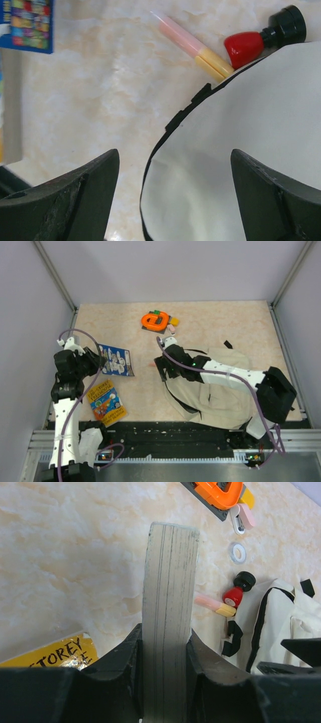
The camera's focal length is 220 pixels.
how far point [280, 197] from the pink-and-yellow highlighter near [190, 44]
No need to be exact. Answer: Approximately 203 mm.
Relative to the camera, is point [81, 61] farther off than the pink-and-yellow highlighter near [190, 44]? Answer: Yes.
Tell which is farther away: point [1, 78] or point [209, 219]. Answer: Point [1, 78].
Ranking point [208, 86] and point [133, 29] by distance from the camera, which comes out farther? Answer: Point [133, 29].
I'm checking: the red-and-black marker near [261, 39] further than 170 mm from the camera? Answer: Yes.
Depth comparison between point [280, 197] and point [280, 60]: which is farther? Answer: Point [280, 60].
